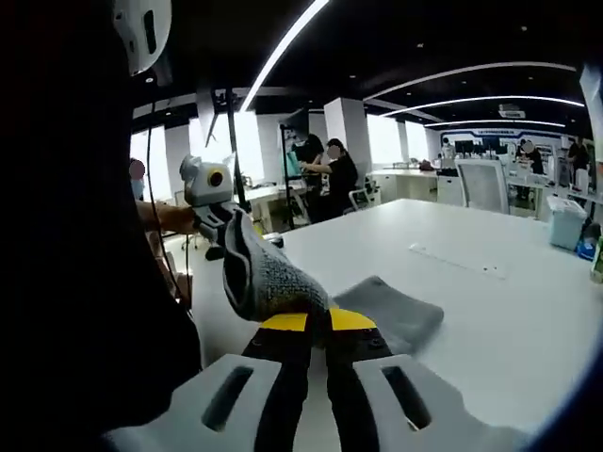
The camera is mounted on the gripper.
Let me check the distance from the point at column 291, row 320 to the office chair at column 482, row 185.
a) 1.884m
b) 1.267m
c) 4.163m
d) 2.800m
b

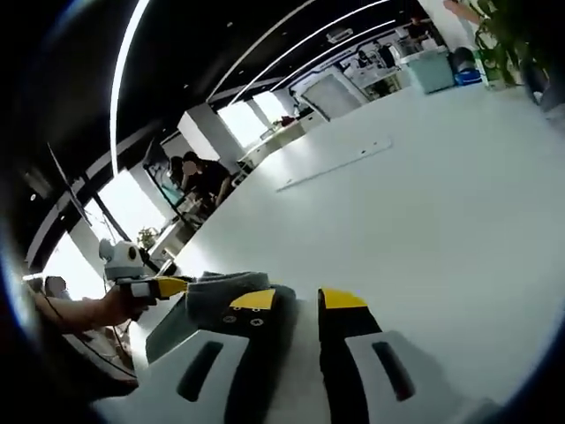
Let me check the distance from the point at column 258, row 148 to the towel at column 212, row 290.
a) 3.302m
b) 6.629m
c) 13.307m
a

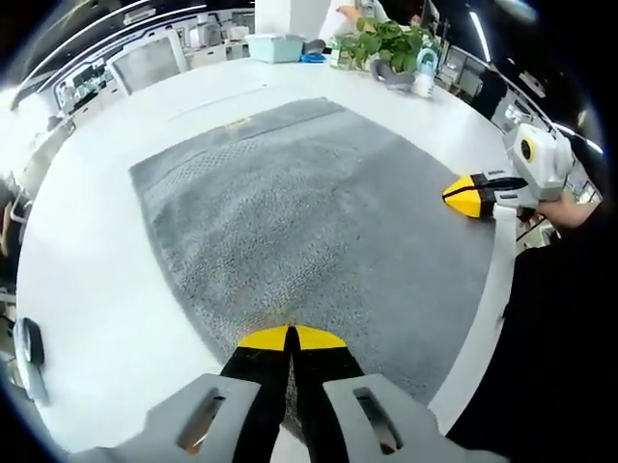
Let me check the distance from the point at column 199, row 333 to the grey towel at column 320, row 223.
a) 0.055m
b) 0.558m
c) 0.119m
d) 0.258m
c

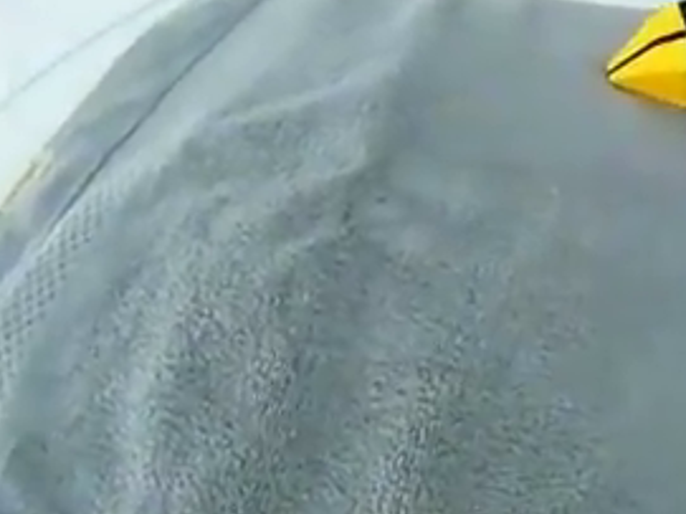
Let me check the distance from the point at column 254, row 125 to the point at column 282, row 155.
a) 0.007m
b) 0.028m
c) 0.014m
b

